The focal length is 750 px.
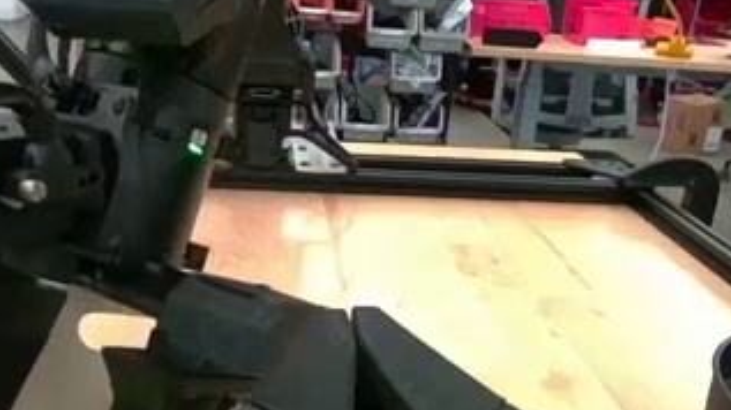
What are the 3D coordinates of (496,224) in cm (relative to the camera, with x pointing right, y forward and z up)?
(11.1, 66.6, -1.7)

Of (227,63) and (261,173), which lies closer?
(227,63)

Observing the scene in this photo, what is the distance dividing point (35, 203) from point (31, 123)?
0.080 feet

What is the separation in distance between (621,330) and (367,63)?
5.828 ft

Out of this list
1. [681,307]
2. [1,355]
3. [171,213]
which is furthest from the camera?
[681,307]

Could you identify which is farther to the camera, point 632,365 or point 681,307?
point 681,307

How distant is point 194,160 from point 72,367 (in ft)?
0.486

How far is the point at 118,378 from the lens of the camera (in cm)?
21.6

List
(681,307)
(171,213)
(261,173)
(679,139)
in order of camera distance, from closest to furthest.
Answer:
(171,213) → (681,307) → (261,173) → (679,139)

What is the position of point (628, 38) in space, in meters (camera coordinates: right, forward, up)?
(0.801, 2.427, 0.517)

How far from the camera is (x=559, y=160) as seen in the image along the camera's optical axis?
82.6 cm

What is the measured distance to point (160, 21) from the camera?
17.7cm

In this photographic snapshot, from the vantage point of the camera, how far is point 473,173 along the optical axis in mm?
759

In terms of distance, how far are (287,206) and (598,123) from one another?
8.455ft

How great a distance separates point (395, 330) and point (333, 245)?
1.637 ft

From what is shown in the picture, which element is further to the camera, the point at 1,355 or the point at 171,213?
the point at 1,355

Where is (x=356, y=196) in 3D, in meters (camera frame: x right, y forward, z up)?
(-0.011, 0.705, 0.008)

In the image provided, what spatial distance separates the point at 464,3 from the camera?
6.983 feet

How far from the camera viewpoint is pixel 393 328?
0.097 m

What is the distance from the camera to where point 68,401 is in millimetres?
332

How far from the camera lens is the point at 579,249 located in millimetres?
632

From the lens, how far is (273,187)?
702 millimetres

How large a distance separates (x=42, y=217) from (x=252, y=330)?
0.246ft
